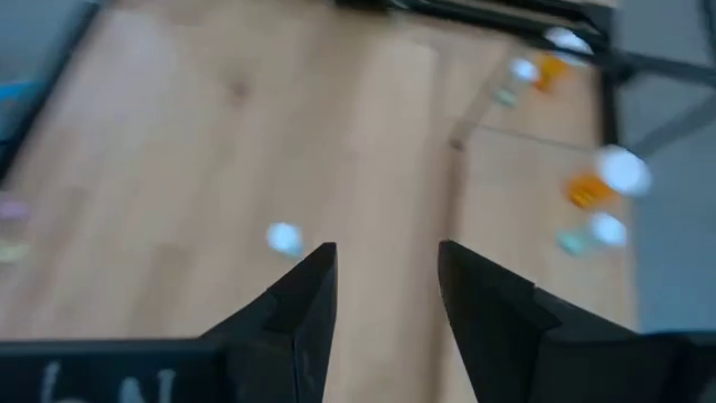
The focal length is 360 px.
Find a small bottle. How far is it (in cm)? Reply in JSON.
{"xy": [523, 71], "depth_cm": 45.1}
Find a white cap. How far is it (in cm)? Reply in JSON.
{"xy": [622, 169], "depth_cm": 35.7}
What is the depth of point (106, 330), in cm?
37.0
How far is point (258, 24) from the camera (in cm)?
52.0
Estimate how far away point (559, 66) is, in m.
0.483
